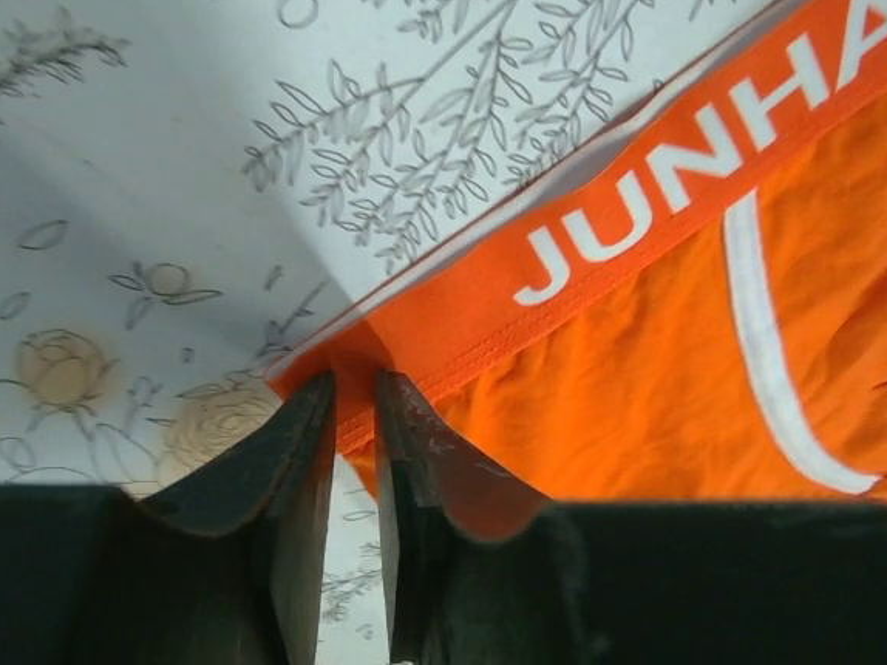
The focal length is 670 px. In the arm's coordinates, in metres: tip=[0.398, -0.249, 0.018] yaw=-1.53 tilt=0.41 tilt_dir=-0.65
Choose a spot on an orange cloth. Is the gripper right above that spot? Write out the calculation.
Orange cloth: at (612, 413)
Where the gripper would land: (347, 380)
Error right in the image ≈ 0.073 m
Error up in the image ≈ -0.024 m
Image right, in the arm's axes = (cos(yaw), sin(yaw)) = (cos(-1.53), sin(-1.53)) = (0.041, -0.999)
Image up, in the arm's axes = (-sin(yaw), cos(yaw)) = (0.999, 0.041)
Move = error right × image right + error up × image up = 0.073 × (0.041, -0.999) + (-0.024) × (0.999, 0.041) = (-0.021, -0.074) m
Target = tip + move = (0.398, -0.249) + (-0.021, -0.074) = (0.377, -0.323) m
Length of the move = √((-0.021)² + (-0.074)²) = 0.077 m
Lined up (within 0.02 m)? 0.077 ≥ 0.02, so no
